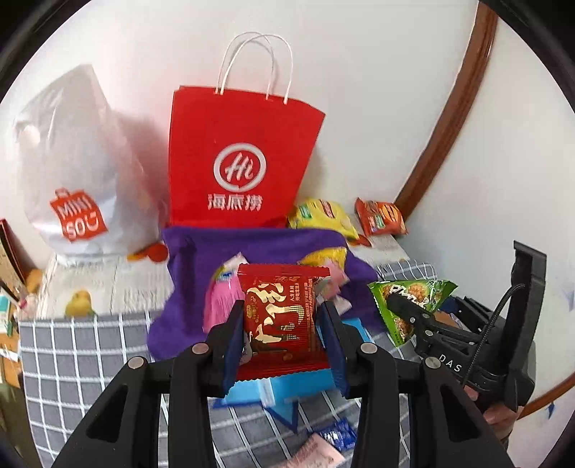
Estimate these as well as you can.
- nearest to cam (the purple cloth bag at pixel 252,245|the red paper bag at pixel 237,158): red paper bag
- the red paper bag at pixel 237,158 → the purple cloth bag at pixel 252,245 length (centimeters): 16.6
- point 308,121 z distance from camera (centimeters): 29.7
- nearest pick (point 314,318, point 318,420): point 314,318
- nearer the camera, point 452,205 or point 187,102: point 187,102
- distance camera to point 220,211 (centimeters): 37.8
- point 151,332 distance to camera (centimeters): 23.0
